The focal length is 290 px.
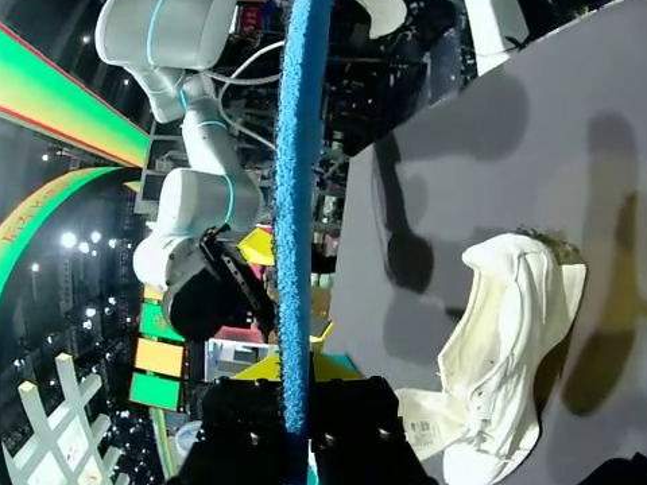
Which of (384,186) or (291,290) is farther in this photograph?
(384,186)

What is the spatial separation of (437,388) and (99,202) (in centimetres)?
678.1

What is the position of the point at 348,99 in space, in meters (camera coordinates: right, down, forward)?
(0.233, -1.293, 2.341)

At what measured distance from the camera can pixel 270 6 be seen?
3.588 m

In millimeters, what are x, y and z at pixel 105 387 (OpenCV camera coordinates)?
(-5405, 3612, 4881)

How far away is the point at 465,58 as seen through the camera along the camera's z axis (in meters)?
1.069

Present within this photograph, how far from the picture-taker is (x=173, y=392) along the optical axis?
231.02 inches

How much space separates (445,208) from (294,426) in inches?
16.77

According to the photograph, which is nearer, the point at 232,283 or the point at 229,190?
the point at 232,283

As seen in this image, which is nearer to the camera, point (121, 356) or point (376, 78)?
point (376, 78)

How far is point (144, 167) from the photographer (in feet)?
6.547

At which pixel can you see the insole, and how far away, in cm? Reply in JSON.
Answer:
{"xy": [298, 183], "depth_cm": 6.0}

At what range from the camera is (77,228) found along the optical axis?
13.631 ft

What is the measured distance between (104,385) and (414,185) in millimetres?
7968

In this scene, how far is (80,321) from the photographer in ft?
14.549

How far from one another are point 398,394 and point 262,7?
5552 millimetres

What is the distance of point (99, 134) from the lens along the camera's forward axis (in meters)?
3.652

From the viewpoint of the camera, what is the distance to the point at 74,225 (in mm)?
4040
